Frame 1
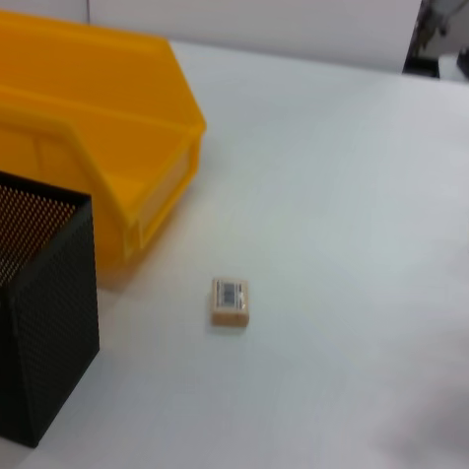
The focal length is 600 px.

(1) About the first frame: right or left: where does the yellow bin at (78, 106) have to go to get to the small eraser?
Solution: right
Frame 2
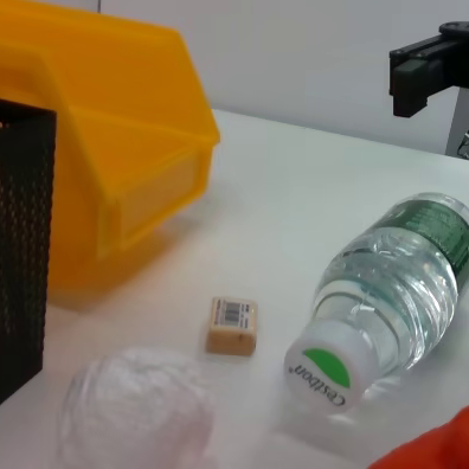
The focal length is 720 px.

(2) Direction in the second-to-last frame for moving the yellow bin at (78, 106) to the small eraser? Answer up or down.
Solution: down
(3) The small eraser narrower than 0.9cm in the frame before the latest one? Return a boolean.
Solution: false
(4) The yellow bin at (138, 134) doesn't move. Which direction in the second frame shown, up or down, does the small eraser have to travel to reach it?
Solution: up
